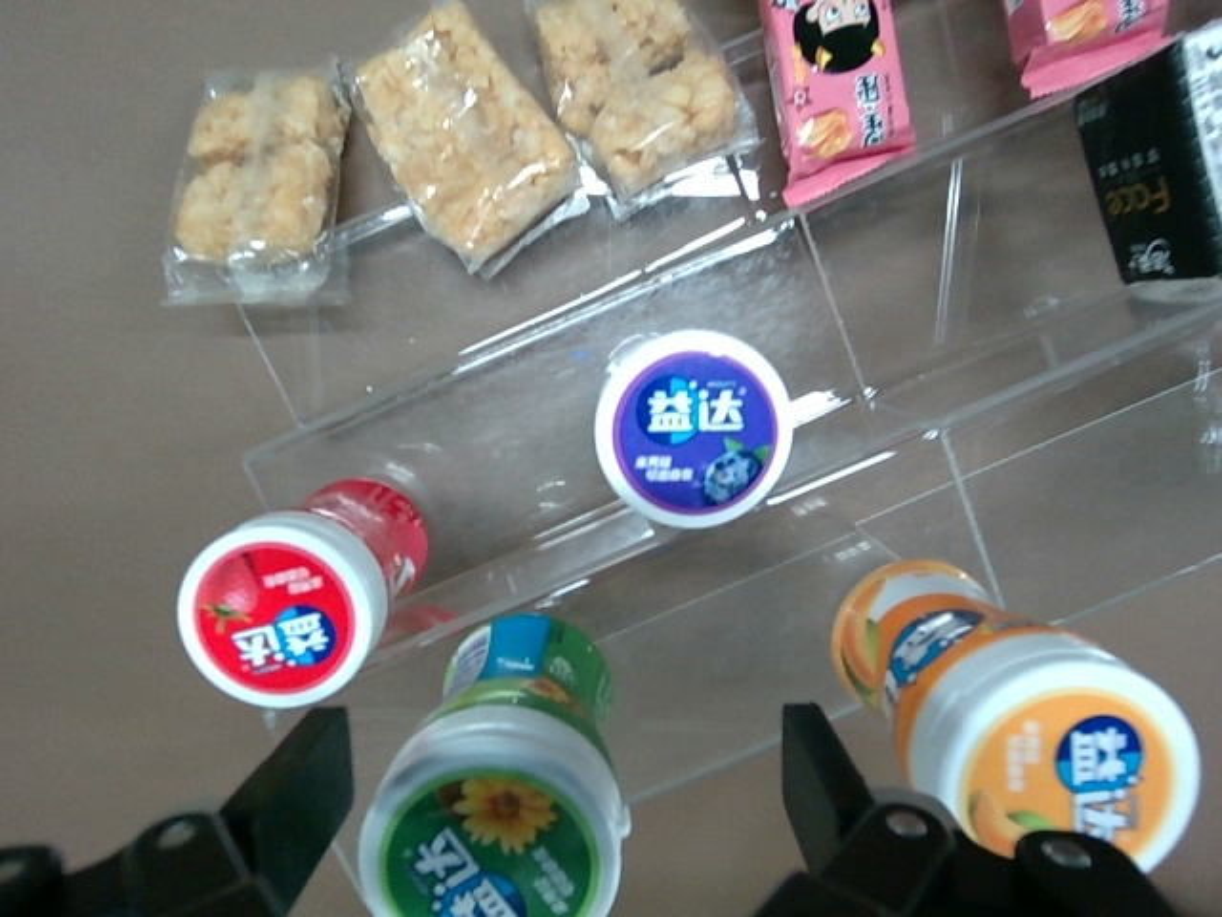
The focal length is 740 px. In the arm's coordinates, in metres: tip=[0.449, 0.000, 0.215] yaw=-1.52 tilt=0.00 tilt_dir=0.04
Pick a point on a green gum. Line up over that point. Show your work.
Green gum: pixel (503, 799)
Where the gripper would land: (602, 512)
Offset right in the picture ≈ -0.014 m
Offset up in the picture ≈ -0.014 m
Picture right, in the arm's axes = (cos(yaw), sin(yaw)) = (cos(-1.52), sin(-1.52)) = (0.051, -0.999)
Picture up, in the arm's axes = (-sin(yaw), cos(yaw)) = (0.999, 0.051)
Move = offset right × picture right + offset up × picture up = -0.014 × (0.051, -0.999) + (-0.014) × (0.999, 0.051) = (-0.015, 0.013) m
Target = tip + move = (0.449, 0.000) + (-0.015, 0.013) = (0.434, 0.013) m
Length of the move = √((-0.015)² + 0.013²) = 0.01985 m
Lined up before moving (within 0.02 m)? 0.01985 < 0.02, so yes
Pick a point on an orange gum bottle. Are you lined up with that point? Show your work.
Orange gum bottle: pixel (1022, 734)
Where the gripper would land: (602, 512)
Offset right in the picture ≈ 0.092 m
Offset up in the picture ≈ -0.004 m
Picture right, in the arm's axes = (cos(yaw), sin(yaw)) = (cos(-1.52), sin(-1.52)) = (0.051, -0.999)
Picture up, in the arm's axes = (-sin(yaw), cos(yaw)) = (0.999, 0.051)
Move = offset right × picture right + offset up × picture up = 0.092 × (0.051, -0.999) + (-0.004) × (0.999, 0.051) = (0.001, -0.092) m
Target = tip + move = (0.449, 0.000) + (0.001, -0.092) = (0.450, -0.092) m
Length of the move = √(0.001² + (-0.092)²) = 0.092 m
Lined up (within 0.02 m)? 0.092 ≥ 0.02, so no
